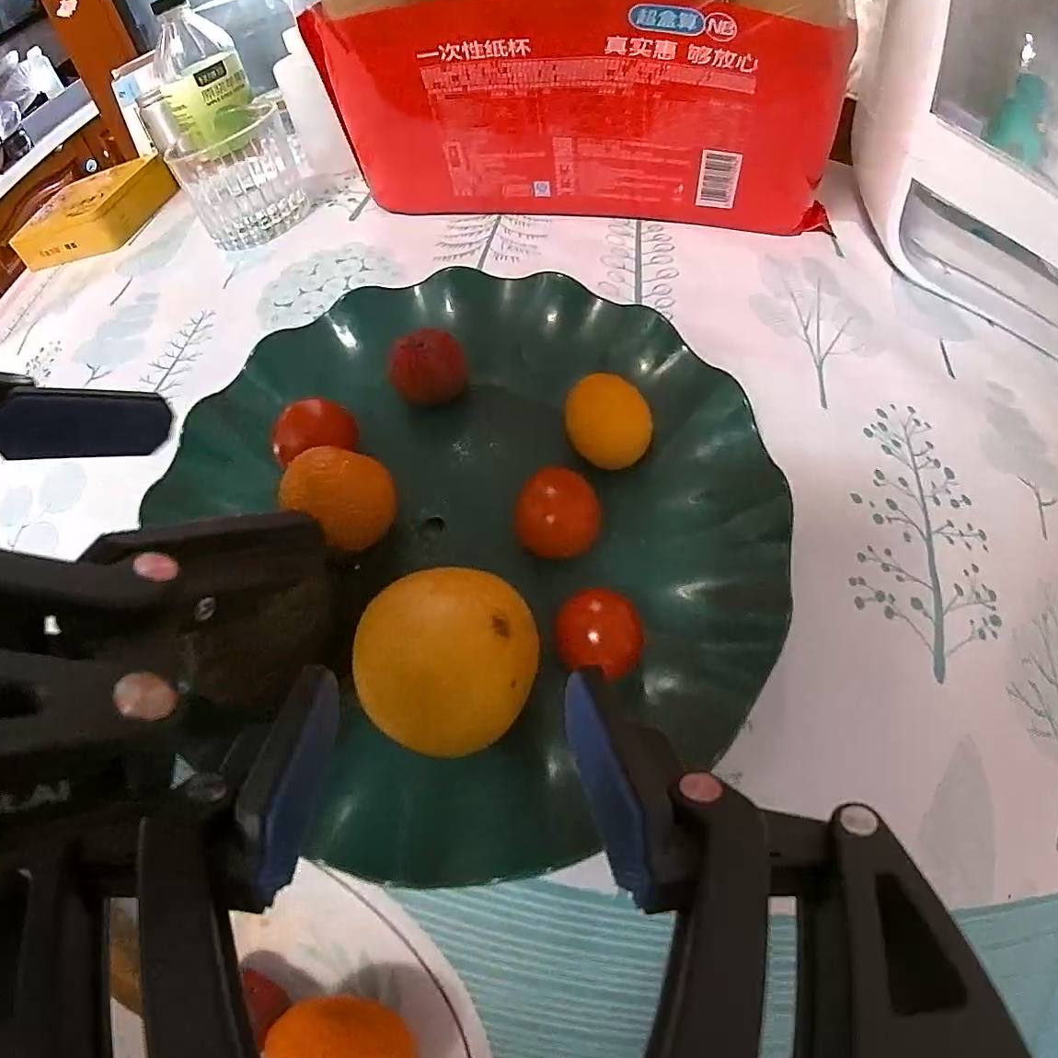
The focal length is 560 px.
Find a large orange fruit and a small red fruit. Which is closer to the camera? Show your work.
Large orange fruit: at (344, 490), depth ≈ 17.7 cm
Small red fruit: at (426, 362), depth ≈ 21.6 cm
Depths: 17.7 < 21.6
Closer: large orange fruit
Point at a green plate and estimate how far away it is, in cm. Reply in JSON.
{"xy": [696, 523], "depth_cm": 18.2}
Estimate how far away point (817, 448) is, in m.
0.199
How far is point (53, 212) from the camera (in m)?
0.396
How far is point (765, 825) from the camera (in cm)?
6.5
